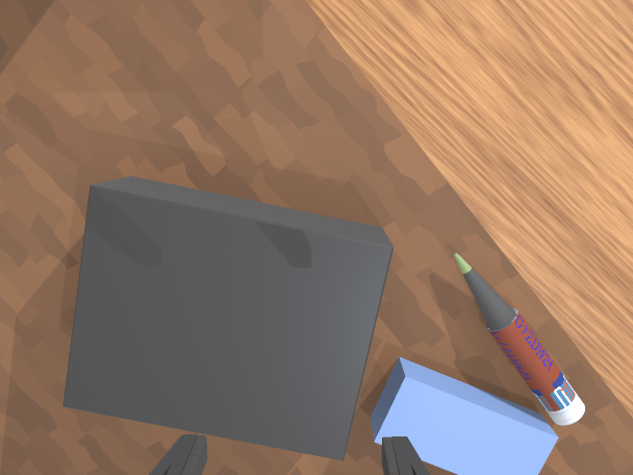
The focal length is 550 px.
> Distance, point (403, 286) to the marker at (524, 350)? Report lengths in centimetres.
~6 centimetres
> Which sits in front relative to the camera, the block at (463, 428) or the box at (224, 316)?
That's the box.
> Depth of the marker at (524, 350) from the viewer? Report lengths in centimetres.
Around 25 centimetres.
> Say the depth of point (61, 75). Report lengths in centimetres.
That's 25 centimetres.
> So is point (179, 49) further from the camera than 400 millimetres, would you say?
no
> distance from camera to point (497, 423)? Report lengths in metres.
About 0.25 metres.
